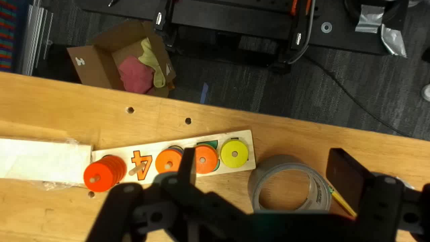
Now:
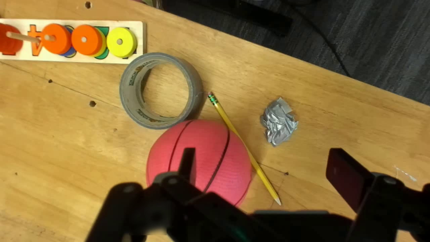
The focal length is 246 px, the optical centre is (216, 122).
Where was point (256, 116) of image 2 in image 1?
hidden
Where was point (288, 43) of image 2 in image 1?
[290, 79]
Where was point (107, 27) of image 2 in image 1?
[216, 141]
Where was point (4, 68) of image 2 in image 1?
[102, 196]
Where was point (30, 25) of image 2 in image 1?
[133, 152]
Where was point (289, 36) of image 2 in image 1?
[289, 73]
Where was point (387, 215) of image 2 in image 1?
on the gripper
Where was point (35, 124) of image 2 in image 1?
out of view
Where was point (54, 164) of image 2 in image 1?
out of view
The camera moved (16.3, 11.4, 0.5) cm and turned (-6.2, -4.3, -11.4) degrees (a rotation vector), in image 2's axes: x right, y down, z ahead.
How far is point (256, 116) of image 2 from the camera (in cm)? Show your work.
In image 1: hidden, so can't triangulate
Depth ≈ 32.6 cm
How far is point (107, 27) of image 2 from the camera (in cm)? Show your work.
In image 1: (216, 141)
Lens distortion: small
Without the rotation = (216, 141) rotated by (6.2, 4.3, 11.4) degrees = (233, 116)
Shift in x = 233 - 107 = 126 px
Pixels from centre = 233 - 216 = 17 px
Depth = (focal length · move right - pixels from centre · move ahead) / shift = (246 · 16.3 - 17 · 0.5) / 126 = (4009.8 - 8.5) / 126 = 4001.3 / 126 = 31.8 cm
